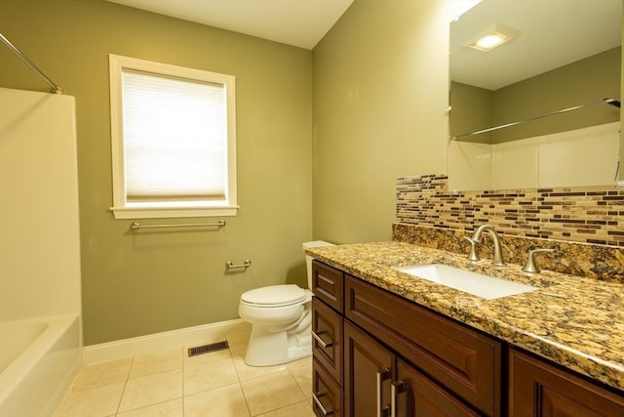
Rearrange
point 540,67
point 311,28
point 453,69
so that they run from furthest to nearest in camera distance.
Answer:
point 311,28 → point 453,69 → point 540,67

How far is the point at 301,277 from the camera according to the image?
2.62m

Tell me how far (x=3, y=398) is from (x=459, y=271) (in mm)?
1734

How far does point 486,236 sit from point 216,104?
208 cm

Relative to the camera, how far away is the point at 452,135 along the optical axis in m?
1.30

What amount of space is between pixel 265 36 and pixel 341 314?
2301 mm

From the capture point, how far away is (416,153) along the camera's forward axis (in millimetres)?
1489

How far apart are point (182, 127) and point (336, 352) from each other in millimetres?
1926

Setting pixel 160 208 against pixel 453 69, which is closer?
pixel 453 69

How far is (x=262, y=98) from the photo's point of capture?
2.43m

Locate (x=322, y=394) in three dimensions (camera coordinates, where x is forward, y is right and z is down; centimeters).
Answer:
(129, 5, 84)

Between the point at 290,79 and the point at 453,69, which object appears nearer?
the point at 453,69

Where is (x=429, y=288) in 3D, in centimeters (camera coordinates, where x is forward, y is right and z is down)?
(76, 31, 21)

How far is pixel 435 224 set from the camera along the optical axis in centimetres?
140

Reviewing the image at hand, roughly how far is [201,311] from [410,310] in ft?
6.45

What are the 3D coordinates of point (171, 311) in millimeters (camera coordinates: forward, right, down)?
(2182, -1076, 782)

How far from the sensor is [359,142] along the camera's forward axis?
194 cm

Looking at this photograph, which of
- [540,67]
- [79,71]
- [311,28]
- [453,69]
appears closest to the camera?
[540,67]

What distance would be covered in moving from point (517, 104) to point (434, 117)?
1.17ft

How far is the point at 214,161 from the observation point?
7.50ft

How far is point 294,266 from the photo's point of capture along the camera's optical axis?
2.60m

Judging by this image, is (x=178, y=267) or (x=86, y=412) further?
(x=178, y=267)

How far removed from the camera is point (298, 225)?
2.60 metres
